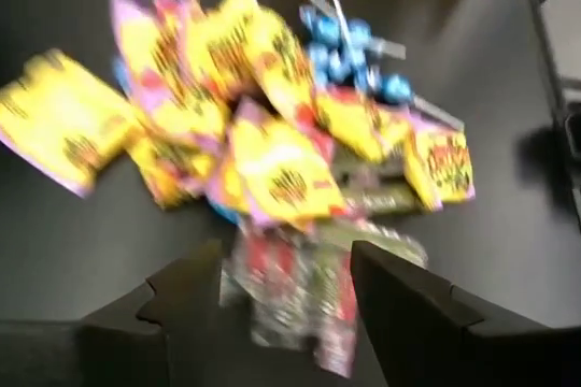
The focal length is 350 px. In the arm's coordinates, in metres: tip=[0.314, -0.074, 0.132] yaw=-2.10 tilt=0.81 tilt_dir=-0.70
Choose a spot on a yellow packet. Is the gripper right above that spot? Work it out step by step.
Yellow packet: pixel (435, 149)
Spot straight below the gripper: (238, 310)
Gap right in the image ~ 0.139 m
Gap up in the image ~ 0.111 m
Image right, in the arm's axes = (cos(yaw), sin(yaw)) = (cos(-2.10), sin(-2.10)) = (-0.505, -0.863)
Image up, in the arm's axes = (-sin(yaw), cos(yaw)) = (0.863, -0.505)
Move = gap right * image right + gap up * image up = 0.139 * (-0.505, -0.863) + 0.111 * (0.863, -0.505) = (0.026, -0.176) m
Target = tip + move = (0.314, -0.074) + (0.026, -0.176) = (0.340, -0.250) m
Length of the move = sqrt(0.026**2 + (-0.176)**2) = 0.178 m
Lined up (within 0.02 m)? 0.178 >= 0.02, so no
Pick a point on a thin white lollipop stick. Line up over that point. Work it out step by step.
Thin white lollipop stick: pixel (420, 102)
Spot straight below the gripper: (238, 310)
Gap right in the image ~ 0.156 m
Gap up in the image ~ 0.177 m
Image right, in the arm's axes = (cos(yaw), sin(yaw)) = (cos(-2.10), sin(-2.10)) = (-0.505, -0.863)
Image up, in the arm's axes = (-sin(yaw), cos(yaw)) = (0.863, -0.505)
Move = gap right * image right + gap up * image up = 0.156 * (-0.505, -0.863) + 0.177 * (0.863, -0.505) = (0.074, -0.224) m
Target = tip + move = (0.314, -0.074) + (0.074, -0.224) = (0.388, -0.298) m
Length of the move = sqrt(0.074**2 + (-0.224)**2) = 0.236 m
Lined up already (within 0.02 m)? 0.236 >= 0.02, so no
